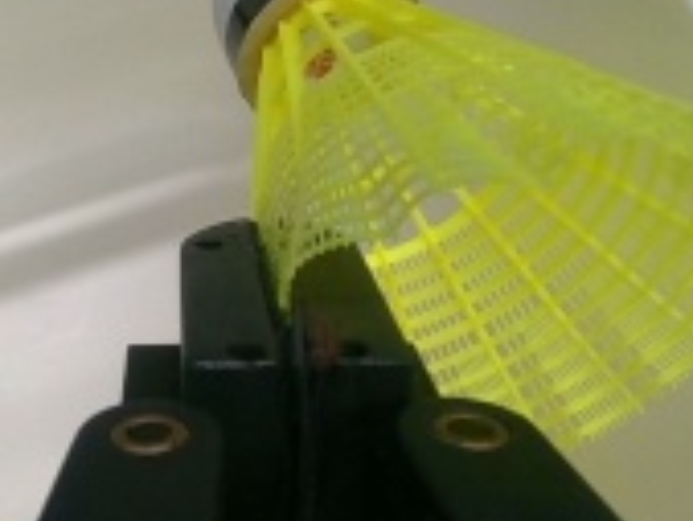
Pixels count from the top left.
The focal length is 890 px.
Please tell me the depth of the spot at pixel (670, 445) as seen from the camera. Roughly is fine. The spot at pixel (670, 445) sits about 26 cm away.
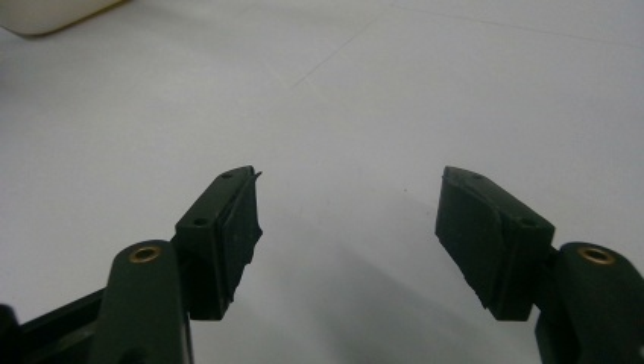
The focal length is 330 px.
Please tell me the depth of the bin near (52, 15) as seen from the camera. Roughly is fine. The bin near (52, 15) sits about 30 cm away.
